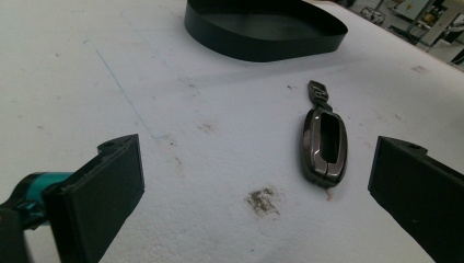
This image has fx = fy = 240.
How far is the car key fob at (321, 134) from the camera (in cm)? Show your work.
True span ≈ 4.0 cm
Edges: (302, 133), (345, 136)
Span in pixels = √((345 - 302)² + (136 - 133)²) = 43 px
Depth = focal length · true span / span in pixels = 240 · 4.0 / 43 = 22.3 cm
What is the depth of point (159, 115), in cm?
19.4
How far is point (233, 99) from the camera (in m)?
0.234
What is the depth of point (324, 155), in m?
0.192
